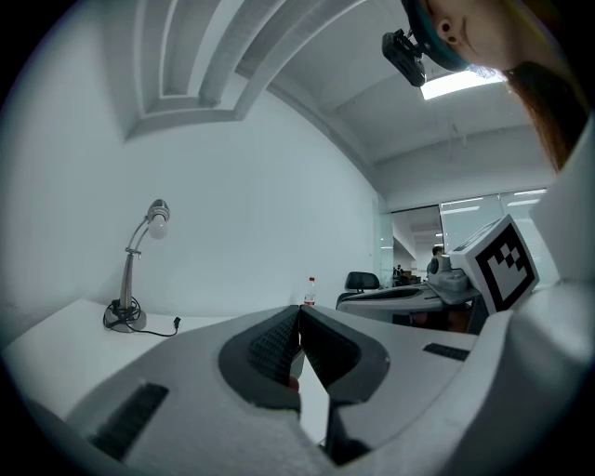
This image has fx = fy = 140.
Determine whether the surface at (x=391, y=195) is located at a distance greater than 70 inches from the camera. yes
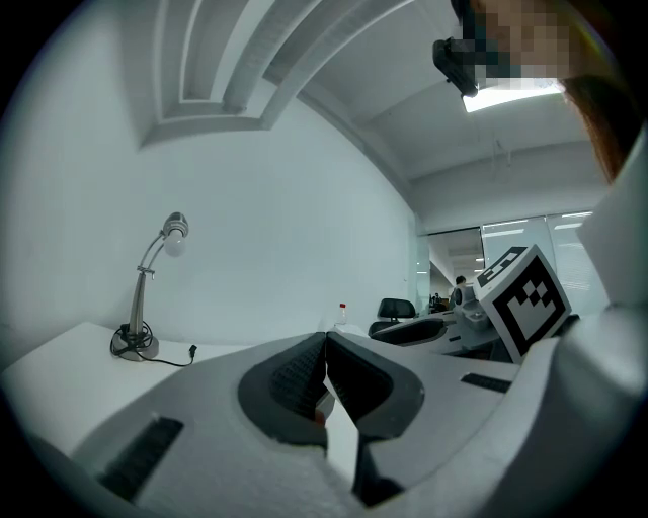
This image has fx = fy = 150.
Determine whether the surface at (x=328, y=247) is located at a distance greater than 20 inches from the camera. yes
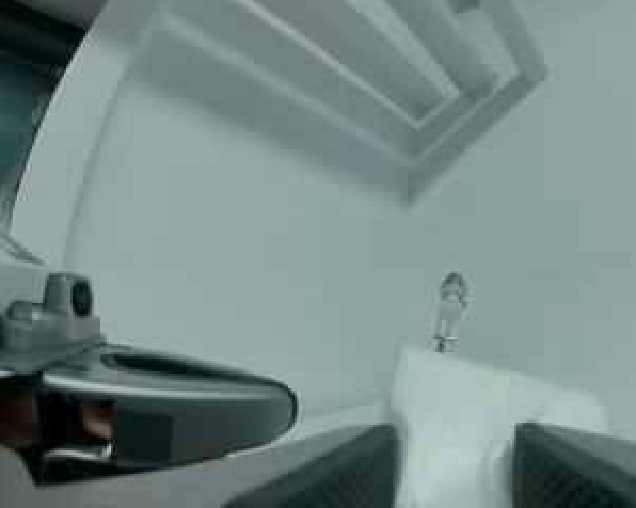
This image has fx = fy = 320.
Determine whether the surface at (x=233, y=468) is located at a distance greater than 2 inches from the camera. yes
